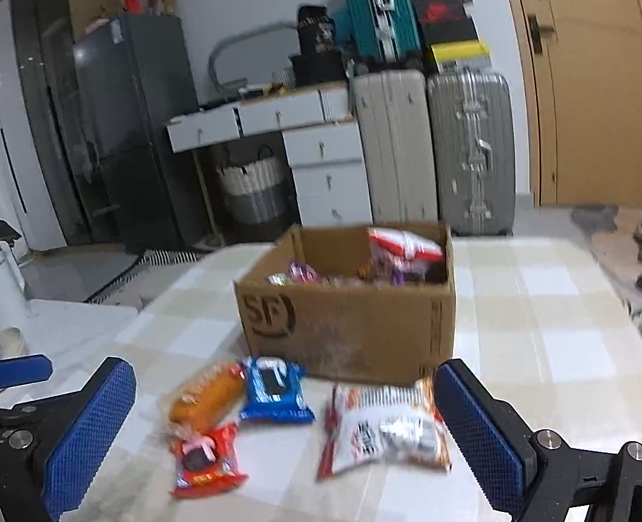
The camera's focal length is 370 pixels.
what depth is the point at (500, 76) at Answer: 1.24 m
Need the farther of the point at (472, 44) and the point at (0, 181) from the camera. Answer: the point at (0, 181)
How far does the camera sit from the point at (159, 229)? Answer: 2.11 m
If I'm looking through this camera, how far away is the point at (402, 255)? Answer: 0.38 m
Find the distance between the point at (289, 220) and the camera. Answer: 2.02 m
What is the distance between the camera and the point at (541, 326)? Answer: 0.36 m
